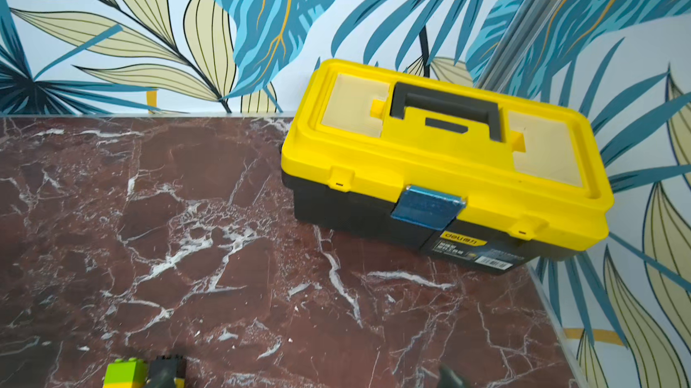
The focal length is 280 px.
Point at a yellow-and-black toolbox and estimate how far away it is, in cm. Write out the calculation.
Location: (443, 167)
Opposite edges: (285, 138), (610, 207)
Span in pixels = √((610 - 285)² + (207 - 138)²) = 332 px
Actual span ≈ 34.5 cm
Distance = focal length · actual span / span in pixels = 280 · 34.5 / 332 = 29.1 cm
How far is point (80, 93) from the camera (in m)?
0.55
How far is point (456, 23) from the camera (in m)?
0.51
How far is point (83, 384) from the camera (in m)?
0.35
